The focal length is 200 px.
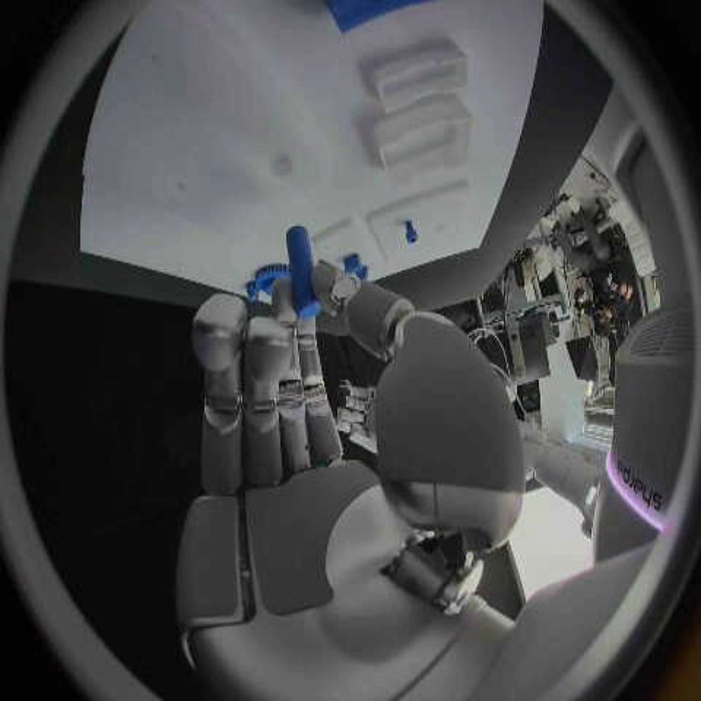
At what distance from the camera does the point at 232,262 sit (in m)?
0.208

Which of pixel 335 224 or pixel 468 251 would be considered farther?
pixel 468 251

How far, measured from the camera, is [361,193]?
0.160 metres

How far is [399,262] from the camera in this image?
11.76 inches

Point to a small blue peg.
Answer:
[300, 266]

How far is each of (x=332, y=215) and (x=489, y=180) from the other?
17.0 centimetres

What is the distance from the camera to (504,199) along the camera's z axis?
0.560 feet

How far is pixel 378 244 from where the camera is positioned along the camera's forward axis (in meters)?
0.240

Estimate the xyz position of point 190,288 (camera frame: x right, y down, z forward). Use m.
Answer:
(-0.228, -0.073, 0.232)

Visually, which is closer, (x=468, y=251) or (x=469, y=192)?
(x=469, y=192)

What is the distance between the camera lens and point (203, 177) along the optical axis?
0.099m

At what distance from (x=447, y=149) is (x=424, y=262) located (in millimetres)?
205

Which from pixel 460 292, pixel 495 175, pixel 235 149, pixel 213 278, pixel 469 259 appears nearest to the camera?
pixel 235 149

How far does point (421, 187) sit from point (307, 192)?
4.23 inches

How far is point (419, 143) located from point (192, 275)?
0.900ft

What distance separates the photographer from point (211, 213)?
0.132 metres

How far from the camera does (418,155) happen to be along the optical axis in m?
0.123

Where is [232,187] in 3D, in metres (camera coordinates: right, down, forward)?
(-0.087, -0.100, 0.118)
